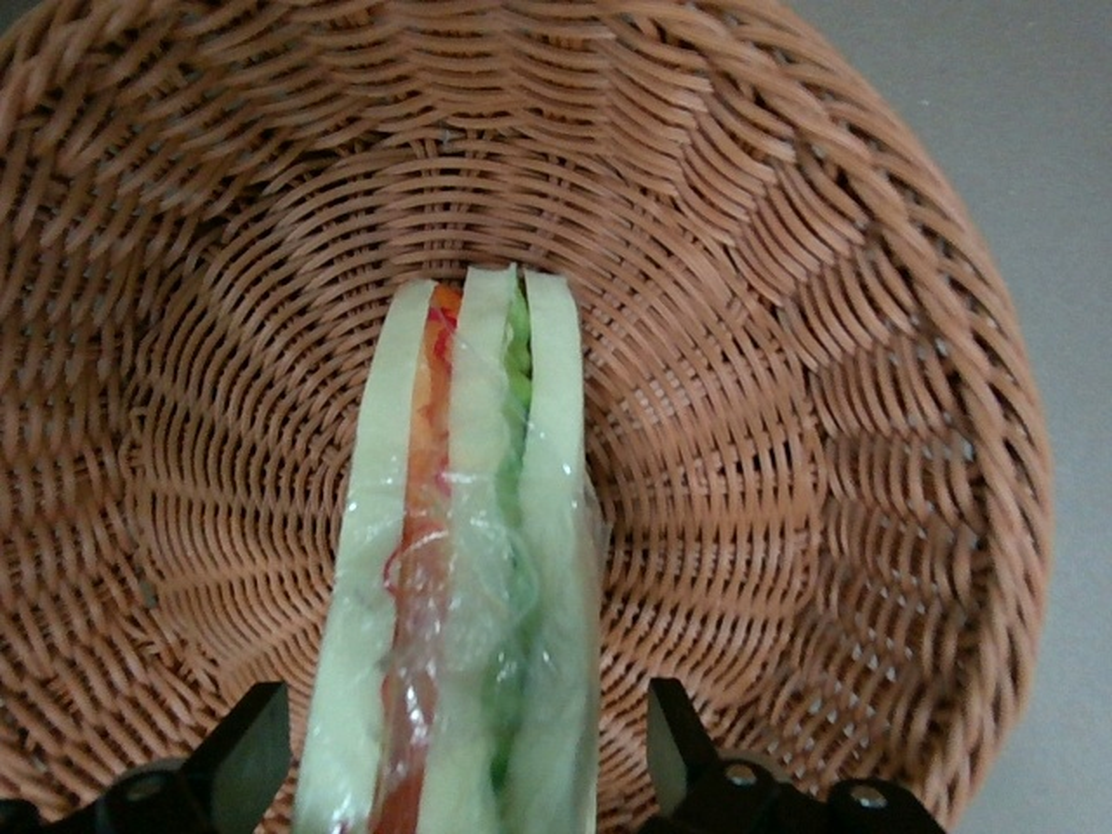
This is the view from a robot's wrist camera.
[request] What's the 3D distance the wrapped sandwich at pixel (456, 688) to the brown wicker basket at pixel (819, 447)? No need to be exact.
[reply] 0.11 metres
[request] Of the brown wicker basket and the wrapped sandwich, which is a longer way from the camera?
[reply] The brown wicker basket
